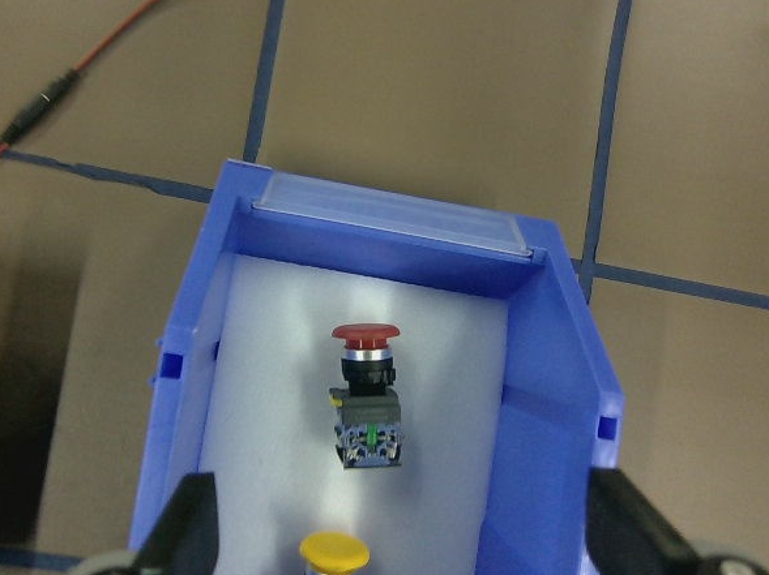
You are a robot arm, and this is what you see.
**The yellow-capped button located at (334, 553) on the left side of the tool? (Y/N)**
Y

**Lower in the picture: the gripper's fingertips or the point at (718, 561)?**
the point at (718, 561)

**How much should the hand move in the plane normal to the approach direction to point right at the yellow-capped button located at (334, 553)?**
0.9 inches to the left; 4.5 inches down

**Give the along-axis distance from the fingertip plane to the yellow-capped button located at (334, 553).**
6.3 inches

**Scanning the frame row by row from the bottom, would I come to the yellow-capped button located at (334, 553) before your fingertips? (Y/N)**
Y

